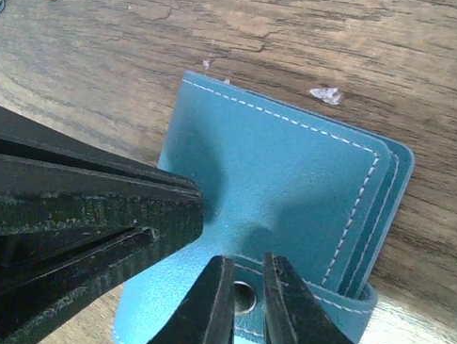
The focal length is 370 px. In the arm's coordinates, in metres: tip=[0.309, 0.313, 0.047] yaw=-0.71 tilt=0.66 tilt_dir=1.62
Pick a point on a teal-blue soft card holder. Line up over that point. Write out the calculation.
Teal-blue soft card holder: at (298, 185)
Where the gripper would land: (247, 277)
Offset right in the image ≈ 0.010 m
Offset up in the image ≈ 0.024 m
Image right, in the arm's axes = (cos(yaw), sin(yaw)) = (cos(-0.71), sin(-0.71)) = (0.758, -0.652)
Image up, in the arm's axes = (-sin(yaw), cos(yaw)) = (0.652, 0.758)
Move = offset right × image right + offset up × image up = 0.010 × (0.758, -0.652) + 0.024 × (0.652, 0.758) = (0.023, 0.012) m
Goal = tip + move = (0.309, 0.313) + (0.023, 0.012) = (0.332, 0.325) m
Distance to move = √(0.023² + 0.012²) = 0.026 m
Already lined up (within 0.02 m)? 0.026 ≥ 0.02, so no
